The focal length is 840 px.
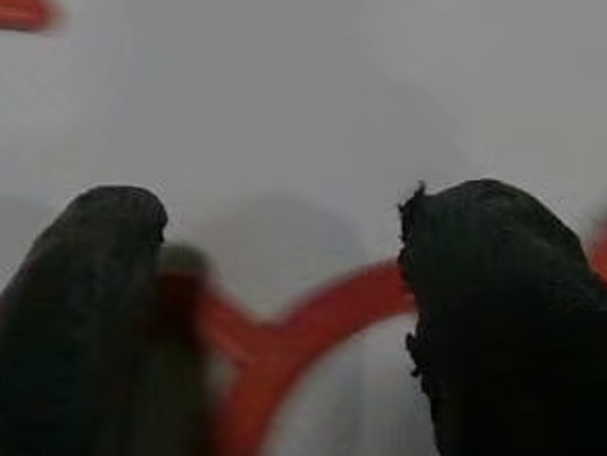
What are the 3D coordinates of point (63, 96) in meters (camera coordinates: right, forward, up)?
(-0.038, 0.126, 0.020)

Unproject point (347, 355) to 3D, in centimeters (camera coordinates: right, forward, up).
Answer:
(0.6, 11.8, -1.7)

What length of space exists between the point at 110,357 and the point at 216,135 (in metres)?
0.06

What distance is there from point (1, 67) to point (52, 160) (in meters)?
0.02

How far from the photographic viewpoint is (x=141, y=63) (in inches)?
5.23

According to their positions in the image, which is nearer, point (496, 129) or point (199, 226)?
point (199, 226)

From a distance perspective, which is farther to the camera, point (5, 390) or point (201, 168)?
point (201, 168)

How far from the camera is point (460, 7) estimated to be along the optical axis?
0.526 feet

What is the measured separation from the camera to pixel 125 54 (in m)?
0.13

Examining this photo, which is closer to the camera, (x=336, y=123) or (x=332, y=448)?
(x=332, y=448)

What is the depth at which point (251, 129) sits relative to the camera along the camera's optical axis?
0.433 feet

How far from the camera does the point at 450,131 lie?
0.468 ft

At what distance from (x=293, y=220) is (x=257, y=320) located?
17mm

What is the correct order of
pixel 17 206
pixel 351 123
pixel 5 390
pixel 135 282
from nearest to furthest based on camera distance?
pixel 5 390 → pixel 135 282 → pixel 17 206 → pixel 351 123

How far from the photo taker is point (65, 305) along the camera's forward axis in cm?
7.9

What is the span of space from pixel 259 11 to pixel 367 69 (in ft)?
0.07

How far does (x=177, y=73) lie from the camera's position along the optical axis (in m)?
0.13

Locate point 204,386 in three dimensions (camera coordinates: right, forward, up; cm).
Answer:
(-1.3, 11.2, -2.1)

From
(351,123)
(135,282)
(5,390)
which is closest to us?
(5,390)

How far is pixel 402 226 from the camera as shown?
0.420ft

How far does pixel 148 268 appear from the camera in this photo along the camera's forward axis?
9.9 cm

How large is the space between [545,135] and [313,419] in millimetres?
68
